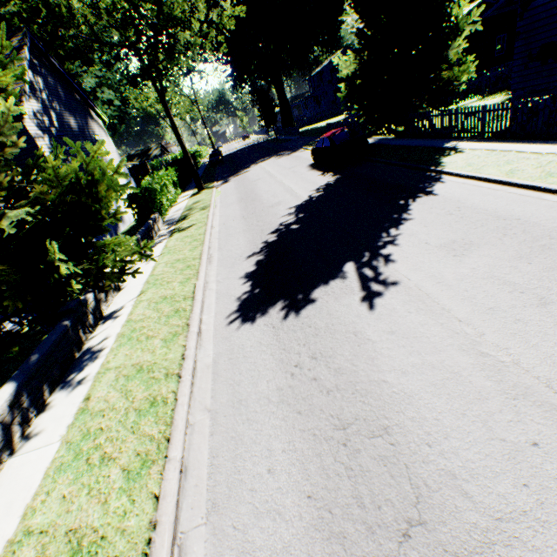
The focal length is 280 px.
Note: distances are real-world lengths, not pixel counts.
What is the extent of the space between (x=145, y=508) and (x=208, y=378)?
1.88 meters

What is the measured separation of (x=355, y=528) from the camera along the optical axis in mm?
2580

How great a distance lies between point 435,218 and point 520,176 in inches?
110

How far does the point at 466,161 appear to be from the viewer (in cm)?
984

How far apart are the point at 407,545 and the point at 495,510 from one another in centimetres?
82

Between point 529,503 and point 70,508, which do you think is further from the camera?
point 70,508

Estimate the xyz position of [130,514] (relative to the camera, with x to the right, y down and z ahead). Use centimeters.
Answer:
(-169, 269, 317)

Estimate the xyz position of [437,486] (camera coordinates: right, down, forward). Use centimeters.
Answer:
(151, 199, 265)

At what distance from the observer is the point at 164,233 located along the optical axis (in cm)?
1410

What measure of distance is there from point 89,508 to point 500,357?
17.8ft

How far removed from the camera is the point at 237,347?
17.2 feet

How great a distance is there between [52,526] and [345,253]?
675 centimetres

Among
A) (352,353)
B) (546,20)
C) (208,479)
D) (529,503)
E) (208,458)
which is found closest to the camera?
(529,503)

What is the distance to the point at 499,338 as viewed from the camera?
12.4ft

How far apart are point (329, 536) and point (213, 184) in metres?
24.7

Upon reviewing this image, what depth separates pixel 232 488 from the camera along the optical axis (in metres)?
3.19

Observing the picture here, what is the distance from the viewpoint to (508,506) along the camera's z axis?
2400 mm

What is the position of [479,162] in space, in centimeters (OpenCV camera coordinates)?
(676, -391, 938)

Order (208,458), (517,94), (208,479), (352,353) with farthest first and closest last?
1. (517,94)
2. (352,353)
3. (208,458)
4. (208,479)

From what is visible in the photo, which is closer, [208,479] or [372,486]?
[372,486]

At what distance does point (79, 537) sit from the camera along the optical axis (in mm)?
3125

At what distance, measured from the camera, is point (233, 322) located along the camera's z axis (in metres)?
5.96

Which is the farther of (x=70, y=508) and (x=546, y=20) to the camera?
(x=546, y=20)
